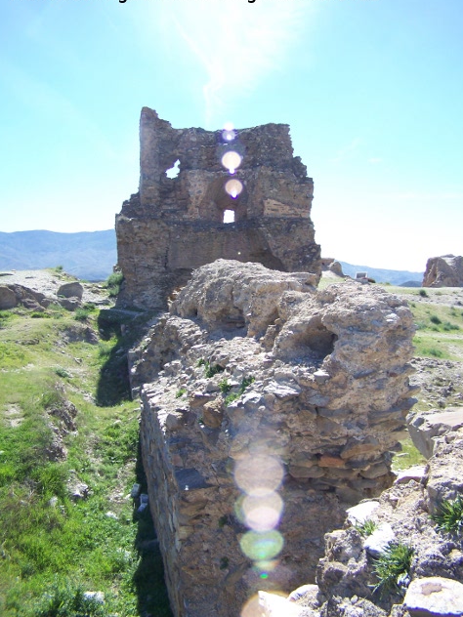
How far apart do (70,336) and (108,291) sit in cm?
792

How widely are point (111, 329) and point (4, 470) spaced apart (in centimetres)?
992

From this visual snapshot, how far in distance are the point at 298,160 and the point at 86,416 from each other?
14399mm

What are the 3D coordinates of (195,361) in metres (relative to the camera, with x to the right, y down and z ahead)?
(-0.46, 0.68, 5.68)

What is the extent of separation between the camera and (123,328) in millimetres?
14524

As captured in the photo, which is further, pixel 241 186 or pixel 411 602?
pixel 241 186

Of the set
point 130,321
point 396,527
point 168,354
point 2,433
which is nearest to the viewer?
point 396,527

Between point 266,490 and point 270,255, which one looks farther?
point 270,255

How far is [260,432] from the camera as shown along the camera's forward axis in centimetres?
336

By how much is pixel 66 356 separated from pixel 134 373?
12.5 feet

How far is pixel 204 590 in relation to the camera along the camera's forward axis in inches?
146

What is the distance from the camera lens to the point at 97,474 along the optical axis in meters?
6.84

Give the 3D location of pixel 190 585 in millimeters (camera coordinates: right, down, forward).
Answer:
(-336, 2298, 3700)

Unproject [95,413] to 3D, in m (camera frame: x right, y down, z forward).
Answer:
(-2.75, 2.12, 8.98)

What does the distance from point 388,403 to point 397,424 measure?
0.19 meters

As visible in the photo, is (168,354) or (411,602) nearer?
(411,602)

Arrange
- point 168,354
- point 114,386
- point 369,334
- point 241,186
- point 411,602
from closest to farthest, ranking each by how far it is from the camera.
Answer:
1. point 411,602
2. point 369,334
3. point 168,354
4. point 114,386
5. point 241,186

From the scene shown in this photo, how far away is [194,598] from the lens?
3.68 m

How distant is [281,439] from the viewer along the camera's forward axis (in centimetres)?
335

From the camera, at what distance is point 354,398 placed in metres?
3.37

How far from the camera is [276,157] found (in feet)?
61.6

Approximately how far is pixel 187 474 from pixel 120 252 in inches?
554

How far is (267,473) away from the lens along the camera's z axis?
3.41 metres
